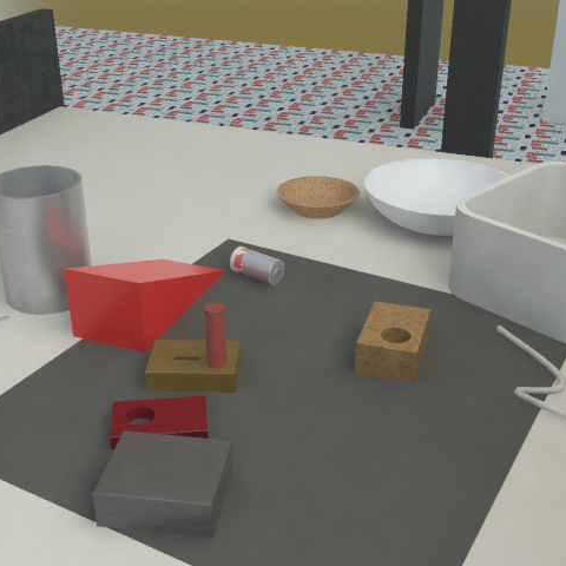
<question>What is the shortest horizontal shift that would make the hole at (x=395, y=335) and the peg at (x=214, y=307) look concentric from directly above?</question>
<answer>15cm</answer>
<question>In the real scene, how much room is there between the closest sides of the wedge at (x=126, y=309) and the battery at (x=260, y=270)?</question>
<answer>1cm</answer>
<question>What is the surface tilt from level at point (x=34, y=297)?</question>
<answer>90 deg</answer>
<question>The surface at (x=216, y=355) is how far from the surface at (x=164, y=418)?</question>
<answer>7cm</answer>
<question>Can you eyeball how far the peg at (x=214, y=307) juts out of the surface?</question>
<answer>5cm</answer>
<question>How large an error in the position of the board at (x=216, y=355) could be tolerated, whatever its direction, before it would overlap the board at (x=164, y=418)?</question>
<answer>2cm</answer>
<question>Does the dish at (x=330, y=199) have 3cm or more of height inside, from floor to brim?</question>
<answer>no</answer>
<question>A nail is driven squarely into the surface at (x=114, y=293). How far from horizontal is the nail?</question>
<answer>0 deg</answer>
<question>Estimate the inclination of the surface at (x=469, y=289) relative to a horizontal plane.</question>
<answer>90 deg</answer>
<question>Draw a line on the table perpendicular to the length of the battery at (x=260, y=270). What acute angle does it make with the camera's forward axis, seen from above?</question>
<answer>38 deg</answer>
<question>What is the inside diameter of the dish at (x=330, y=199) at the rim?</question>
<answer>9cm</answer>
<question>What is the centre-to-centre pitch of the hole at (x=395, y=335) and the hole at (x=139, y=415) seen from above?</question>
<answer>22cm</answer>
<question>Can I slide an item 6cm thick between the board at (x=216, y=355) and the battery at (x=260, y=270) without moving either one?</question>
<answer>yes</answer>
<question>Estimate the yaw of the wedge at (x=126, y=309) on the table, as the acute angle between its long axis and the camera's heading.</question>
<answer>21 deg</answer>
